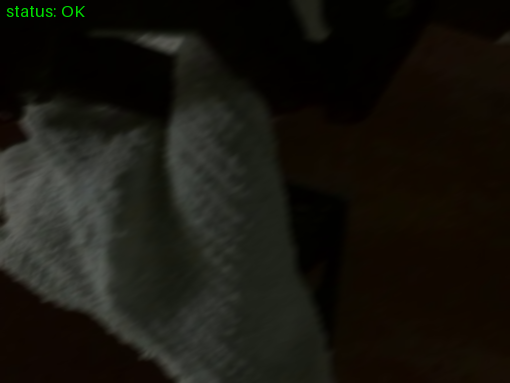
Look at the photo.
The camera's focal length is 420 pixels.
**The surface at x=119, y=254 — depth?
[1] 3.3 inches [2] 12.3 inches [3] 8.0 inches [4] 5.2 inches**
[4]

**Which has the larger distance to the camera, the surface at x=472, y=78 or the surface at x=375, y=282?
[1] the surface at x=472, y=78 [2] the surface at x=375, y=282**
[1]

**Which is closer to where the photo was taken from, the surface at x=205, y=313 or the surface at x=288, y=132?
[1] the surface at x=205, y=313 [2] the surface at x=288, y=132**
[1]

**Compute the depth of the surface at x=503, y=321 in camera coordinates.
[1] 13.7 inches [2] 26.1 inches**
[1]

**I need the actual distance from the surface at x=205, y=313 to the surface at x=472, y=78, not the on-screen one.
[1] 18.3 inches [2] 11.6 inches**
[1]

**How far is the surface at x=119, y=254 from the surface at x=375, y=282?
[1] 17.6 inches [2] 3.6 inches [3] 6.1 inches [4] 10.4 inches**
[4]

